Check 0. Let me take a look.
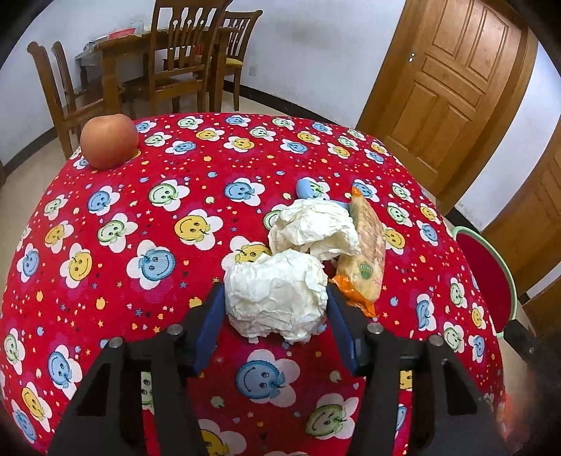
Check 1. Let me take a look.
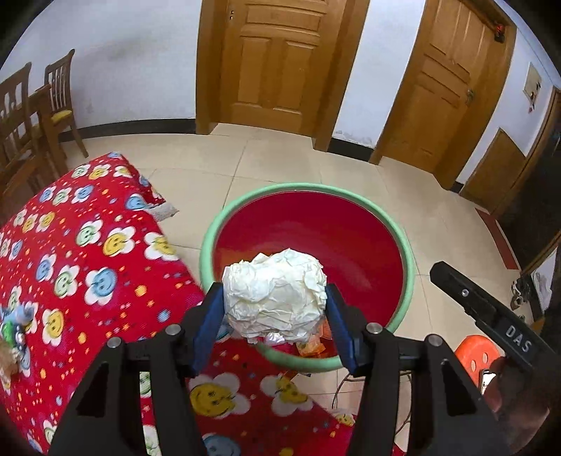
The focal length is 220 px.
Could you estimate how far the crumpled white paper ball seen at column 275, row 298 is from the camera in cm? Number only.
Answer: 10.6
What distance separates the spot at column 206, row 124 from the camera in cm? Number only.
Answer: 136.4
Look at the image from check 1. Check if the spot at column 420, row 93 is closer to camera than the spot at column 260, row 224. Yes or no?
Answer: No
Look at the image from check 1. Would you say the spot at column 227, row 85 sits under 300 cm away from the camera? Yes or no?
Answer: Yes
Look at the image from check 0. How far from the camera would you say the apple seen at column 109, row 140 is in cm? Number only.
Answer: 16.4
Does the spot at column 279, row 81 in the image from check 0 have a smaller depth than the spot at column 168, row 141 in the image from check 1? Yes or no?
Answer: No
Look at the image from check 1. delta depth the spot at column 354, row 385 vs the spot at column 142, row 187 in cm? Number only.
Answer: 21.6
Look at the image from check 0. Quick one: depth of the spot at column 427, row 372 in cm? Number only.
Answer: 4.9
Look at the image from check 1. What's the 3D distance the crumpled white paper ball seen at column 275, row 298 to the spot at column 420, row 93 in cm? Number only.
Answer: 190.8
